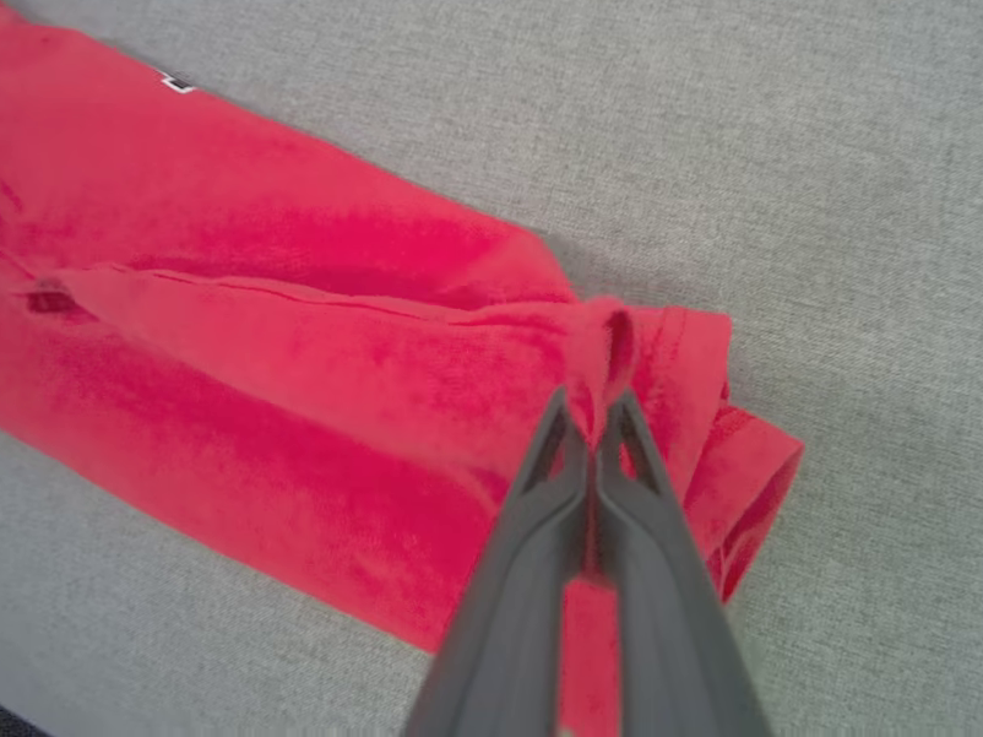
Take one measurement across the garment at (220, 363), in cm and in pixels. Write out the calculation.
True size ≈ 13.0 cm
Edge pixels: (148, 513), (327, 145)
Size in the image = √((327 − 148)² + (513 − 145)²) = 409 px
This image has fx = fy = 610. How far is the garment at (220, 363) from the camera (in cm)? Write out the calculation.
Distance from the camera = focal length × true size / size in the image = 610 × 13.0 / 409 = 19.4 cm
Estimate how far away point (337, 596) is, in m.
0.17
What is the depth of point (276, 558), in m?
0.18
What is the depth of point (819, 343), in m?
0.18
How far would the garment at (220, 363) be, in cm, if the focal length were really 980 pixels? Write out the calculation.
Distance from the camera = focal length × true size / size in the image = 980 × 13.0 / 409 = 31.1 cm
